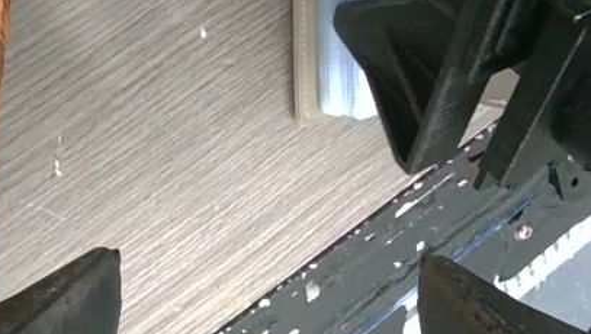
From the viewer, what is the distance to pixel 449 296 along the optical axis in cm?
12.2

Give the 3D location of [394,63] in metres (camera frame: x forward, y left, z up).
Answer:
(0.222, -0.034, 0.036)

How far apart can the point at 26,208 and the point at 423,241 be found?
20.8 cm

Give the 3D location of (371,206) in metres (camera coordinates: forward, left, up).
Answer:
(0.324, -0.038, -0.021)

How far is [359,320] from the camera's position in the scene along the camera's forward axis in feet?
1.145

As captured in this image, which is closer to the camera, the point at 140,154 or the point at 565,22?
the point at 565,22

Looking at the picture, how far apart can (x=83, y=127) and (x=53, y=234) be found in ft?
0.154

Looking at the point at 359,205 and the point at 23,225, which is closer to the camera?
the point at 23,225

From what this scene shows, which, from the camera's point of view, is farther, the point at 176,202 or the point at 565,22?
the point at 176,202

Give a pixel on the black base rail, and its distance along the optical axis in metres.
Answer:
(315, 314), 0.333 metres

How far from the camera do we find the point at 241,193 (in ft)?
0.940

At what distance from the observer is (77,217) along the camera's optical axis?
255mm

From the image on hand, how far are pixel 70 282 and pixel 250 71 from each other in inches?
6.51

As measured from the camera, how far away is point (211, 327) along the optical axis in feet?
1.001

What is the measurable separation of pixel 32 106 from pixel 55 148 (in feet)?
0.061

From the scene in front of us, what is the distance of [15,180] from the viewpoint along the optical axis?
0.781ft

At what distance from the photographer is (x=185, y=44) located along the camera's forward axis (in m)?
0.250

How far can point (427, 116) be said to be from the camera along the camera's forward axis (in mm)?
196
